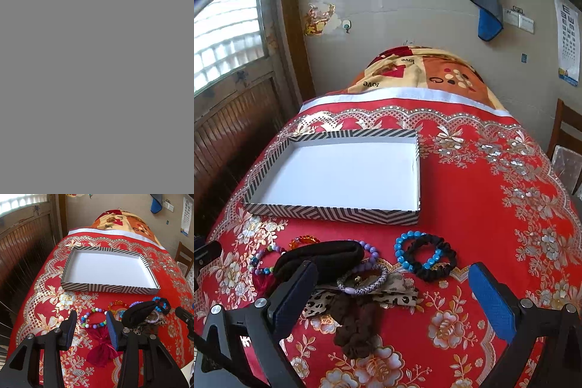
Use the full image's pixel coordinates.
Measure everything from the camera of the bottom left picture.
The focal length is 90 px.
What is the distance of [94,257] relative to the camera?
15.09 inches

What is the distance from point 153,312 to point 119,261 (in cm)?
24.9

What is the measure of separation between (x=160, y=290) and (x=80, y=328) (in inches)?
13.02

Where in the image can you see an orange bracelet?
(117,303)

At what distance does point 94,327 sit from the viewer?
198 mm

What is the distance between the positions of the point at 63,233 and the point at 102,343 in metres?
0.89

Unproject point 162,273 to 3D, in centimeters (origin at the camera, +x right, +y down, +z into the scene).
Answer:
(34.8, -9.4, 38.8)

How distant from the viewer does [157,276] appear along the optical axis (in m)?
0.36

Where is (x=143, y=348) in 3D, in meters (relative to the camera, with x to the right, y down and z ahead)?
(0.044, 0.053, 0.065)

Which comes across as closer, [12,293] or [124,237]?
[12,293]

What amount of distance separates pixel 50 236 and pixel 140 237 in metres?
0.65

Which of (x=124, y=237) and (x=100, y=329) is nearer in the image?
(x=100, y=329)

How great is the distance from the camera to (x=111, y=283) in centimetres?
30.4

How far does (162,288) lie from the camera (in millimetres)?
320

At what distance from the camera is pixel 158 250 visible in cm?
49.1

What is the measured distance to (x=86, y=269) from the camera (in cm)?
33.4

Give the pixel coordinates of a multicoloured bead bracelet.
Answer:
(94, 311)

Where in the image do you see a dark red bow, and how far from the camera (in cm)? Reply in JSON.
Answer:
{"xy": [102, 350], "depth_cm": 16.9}

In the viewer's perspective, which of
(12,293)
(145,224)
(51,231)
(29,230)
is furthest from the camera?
(145,224)

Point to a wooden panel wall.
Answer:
[10,256]

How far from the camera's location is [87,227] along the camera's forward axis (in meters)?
0.48
